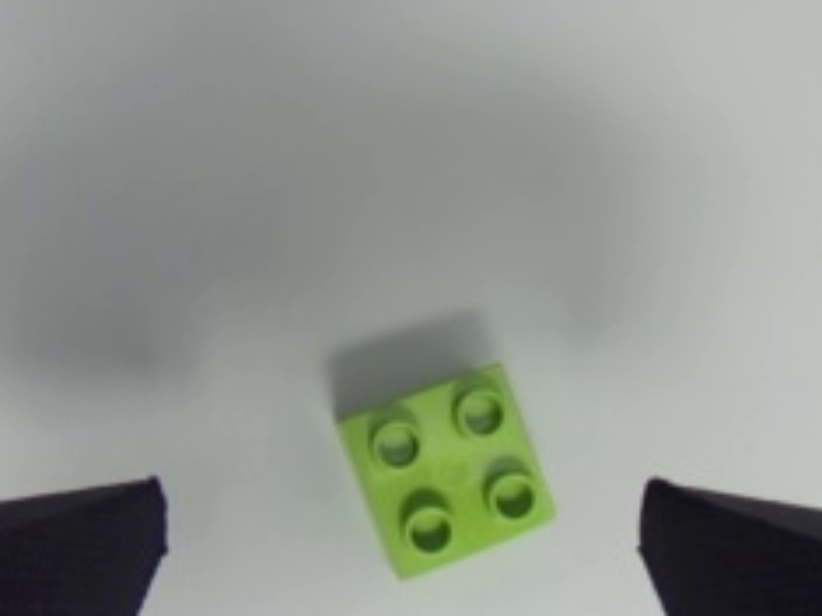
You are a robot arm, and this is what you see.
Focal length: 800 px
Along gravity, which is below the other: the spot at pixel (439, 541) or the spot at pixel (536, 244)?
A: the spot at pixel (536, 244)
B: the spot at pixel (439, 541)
A: the spot at pixel (536, 244)

